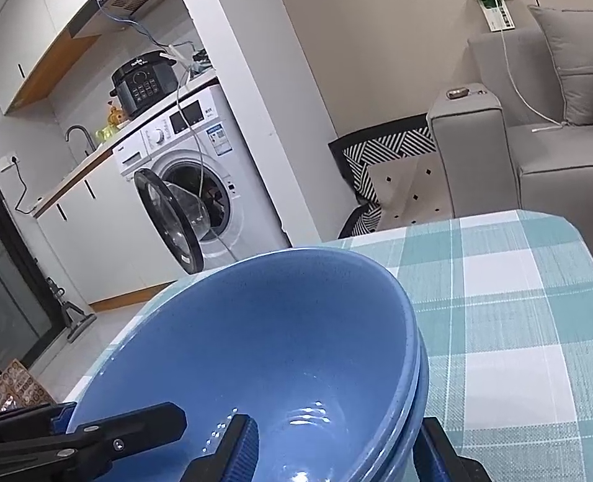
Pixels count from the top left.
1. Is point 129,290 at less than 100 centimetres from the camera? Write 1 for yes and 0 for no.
0
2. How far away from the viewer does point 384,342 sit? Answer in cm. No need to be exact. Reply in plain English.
The range from the camera to point 384,342 is 15 centimetres.
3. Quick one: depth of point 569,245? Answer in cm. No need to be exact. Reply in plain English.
Point 569,245 appears at a camera distance of 33 centimetres.
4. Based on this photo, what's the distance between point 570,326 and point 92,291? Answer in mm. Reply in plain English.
Measured point to point, point 570,326 and point 92,291 are 2716 millimetres apart.
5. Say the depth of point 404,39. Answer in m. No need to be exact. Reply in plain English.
Seen from the camera, point 404,39 lies at a depth of 1.43 metres.
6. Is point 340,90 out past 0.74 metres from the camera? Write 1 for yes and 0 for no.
1
